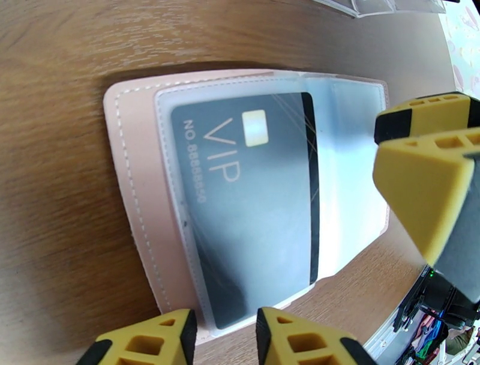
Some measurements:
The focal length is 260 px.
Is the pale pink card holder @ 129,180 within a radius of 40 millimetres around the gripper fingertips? No
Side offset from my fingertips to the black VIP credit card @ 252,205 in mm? Right by 5 millimetres
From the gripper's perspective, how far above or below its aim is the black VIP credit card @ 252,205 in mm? Up by 39 millimetres
